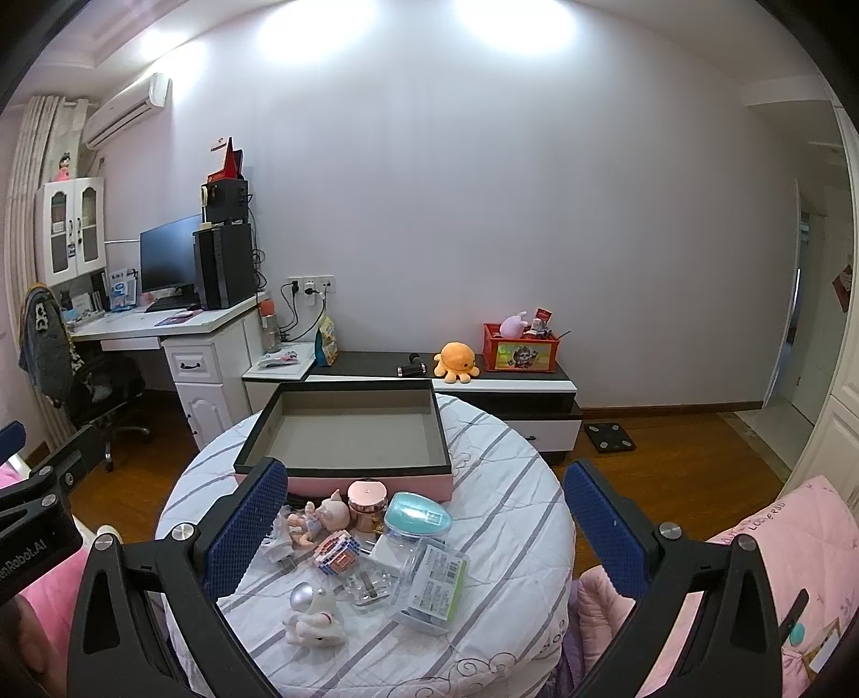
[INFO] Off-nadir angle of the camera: 69°
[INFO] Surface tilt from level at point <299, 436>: 1°
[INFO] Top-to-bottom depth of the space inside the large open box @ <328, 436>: 4.9 centimeters
